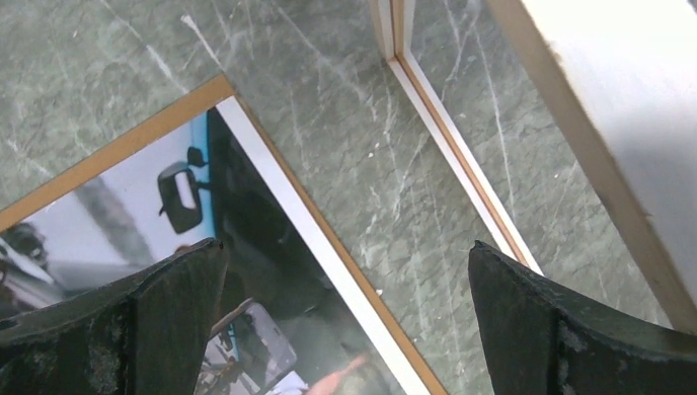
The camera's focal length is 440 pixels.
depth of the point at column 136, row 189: 14.0 in.
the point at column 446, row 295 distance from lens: 15.5 in.
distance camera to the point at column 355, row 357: 14.8 in.
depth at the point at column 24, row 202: 13.7 in.
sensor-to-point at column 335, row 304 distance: 14.8 in.
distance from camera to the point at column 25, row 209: 13.7 in.
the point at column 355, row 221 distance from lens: 15.1 in.
